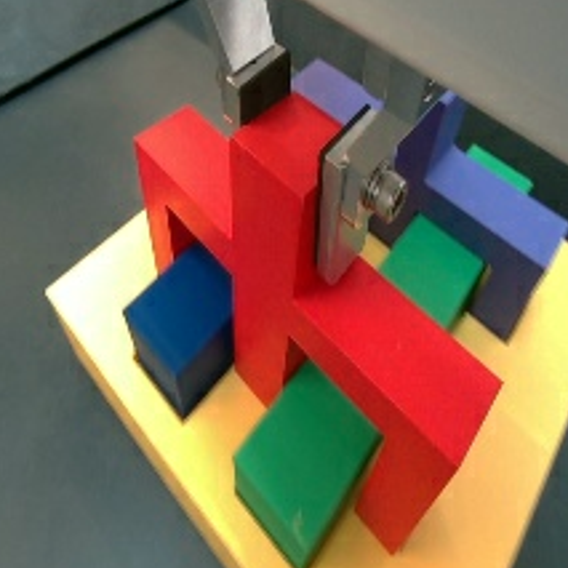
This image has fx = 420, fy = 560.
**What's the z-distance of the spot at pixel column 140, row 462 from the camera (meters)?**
0.232 meters

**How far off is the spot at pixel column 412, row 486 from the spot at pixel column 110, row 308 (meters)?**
0.163 meters

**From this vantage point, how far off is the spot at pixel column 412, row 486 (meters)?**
0.129 meters

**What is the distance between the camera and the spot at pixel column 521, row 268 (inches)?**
7.6 inches

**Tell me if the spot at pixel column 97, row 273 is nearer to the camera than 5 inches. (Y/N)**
N

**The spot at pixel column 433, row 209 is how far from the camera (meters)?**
0.214 meters

